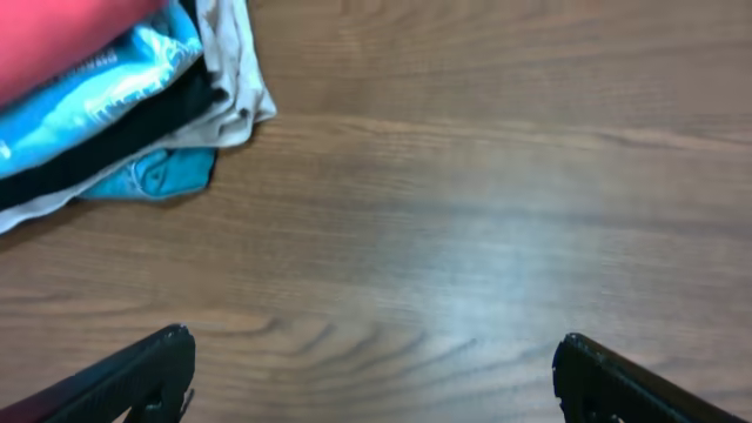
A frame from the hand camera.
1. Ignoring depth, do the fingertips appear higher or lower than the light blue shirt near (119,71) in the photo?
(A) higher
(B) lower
(B)
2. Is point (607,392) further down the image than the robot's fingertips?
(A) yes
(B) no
(A)
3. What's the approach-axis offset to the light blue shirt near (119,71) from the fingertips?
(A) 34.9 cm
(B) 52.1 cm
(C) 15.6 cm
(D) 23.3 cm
(C)
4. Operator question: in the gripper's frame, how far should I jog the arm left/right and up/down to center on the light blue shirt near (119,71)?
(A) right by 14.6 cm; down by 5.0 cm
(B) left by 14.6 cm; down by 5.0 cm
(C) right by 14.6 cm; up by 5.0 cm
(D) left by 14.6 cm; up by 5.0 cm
(D)
